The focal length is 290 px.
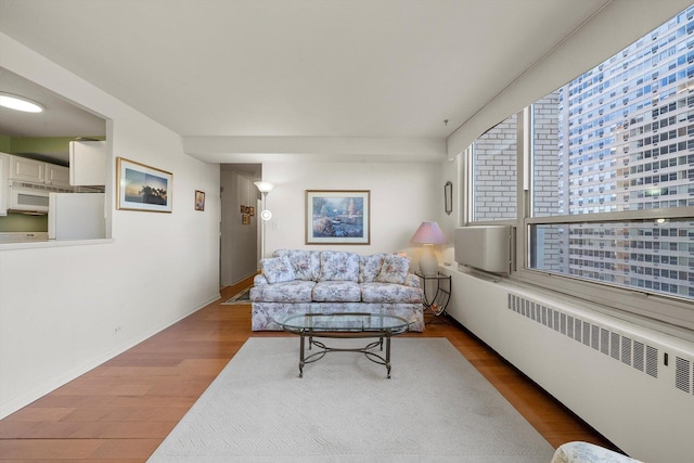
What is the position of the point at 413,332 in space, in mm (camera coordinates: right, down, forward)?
(800, 1210, 3426)

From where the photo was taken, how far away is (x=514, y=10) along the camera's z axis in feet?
5.48

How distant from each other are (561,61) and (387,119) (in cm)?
171

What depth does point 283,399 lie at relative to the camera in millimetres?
2045

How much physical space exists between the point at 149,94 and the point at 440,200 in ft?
12.9

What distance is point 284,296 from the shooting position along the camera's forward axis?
11.4 feet

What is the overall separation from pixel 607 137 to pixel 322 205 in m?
3.40

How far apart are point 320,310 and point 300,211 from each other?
5.72ft

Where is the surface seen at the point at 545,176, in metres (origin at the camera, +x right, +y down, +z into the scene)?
(1.68, -0.47, 2.40)

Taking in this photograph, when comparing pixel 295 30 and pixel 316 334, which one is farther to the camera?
pixel 316 334

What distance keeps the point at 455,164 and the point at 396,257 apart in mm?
1540

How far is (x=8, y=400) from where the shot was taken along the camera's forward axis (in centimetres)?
188

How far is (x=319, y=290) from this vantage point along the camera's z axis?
355 centimetres

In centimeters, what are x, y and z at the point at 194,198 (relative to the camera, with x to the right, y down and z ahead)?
(-230, -49, 432)

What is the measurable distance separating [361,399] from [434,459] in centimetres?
64

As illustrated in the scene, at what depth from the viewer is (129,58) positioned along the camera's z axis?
2180 millimetres

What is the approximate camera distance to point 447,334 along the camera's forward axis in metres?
3.36

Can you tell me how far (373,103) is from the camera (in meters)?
2.92

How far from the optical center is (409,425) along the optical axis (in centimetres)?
177

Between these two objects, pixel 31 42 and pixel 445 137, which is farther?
pixel 445 137

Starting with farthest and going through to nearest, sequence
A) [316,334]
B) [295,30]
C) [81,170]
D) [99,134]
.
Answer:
[99,134] > [81,170] > [316,334] > [295,30]

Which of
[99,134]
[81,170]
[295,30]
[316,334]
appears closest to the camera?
[295,30]

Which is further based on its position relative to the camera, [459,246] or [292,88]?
[459,246]
